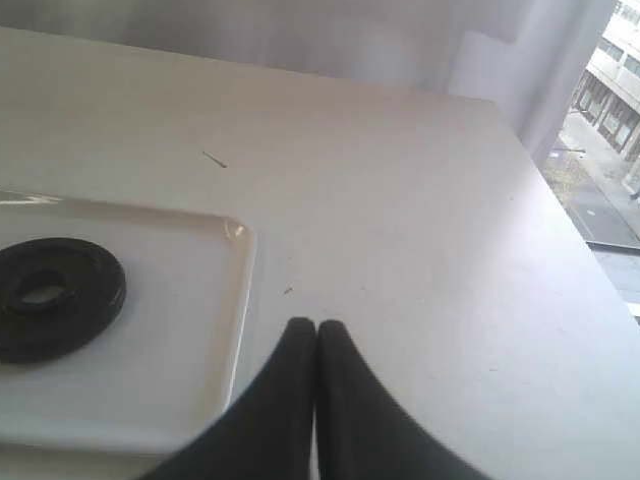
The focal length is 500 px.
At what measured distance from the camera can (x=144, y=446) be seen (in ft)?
0.879

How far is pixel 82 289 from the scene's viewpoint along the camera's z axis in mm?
316

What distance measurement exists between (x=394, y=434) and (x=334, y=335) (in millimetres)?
38

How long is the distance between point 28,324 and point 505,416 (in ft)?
0.942

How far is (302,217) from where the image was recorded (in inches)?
17.38

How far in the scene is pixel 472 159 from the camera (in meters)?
0.564

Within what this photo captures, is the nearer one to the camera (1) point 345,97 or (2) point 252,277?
(2) point 252,277

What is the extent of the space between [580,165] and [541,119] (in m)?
1.630

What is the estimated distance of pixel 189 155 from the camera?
497mm

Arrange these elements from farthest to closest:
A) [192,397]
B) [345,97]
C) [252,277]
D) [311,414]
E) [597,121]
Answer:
[597,121] > [345,97] > [252,277] > [192,397] > [311,414]

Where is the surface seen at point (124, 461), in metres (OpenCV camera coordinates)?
(-0.100, 0.113, 0.262)

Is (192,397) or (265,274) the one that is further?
(265,274)

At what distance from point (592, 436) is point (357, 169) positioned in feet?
1.015

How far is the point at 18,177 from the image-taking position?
0.431 meters

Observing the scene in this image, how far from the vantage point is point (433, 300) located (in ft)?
1.254

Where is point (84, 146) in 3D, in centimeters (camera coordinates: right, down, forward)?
(-22.6, -9.0, 48.2)

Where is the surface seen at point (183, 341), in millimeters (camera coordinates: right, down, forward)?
(-86, 64, 321)

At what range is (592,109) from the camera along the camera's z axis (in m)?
2.264

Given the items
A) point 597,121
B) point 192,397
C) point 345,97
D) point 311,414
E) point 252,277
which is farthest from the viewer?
point 597,121

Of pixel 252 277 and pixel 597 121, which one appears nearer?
pixel 252 277

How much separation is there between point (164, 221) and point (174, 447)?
0.192 metres

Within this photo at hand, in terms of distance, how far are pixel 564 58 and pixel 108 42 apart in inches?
25.25

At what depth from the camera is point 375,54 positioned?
705 mm
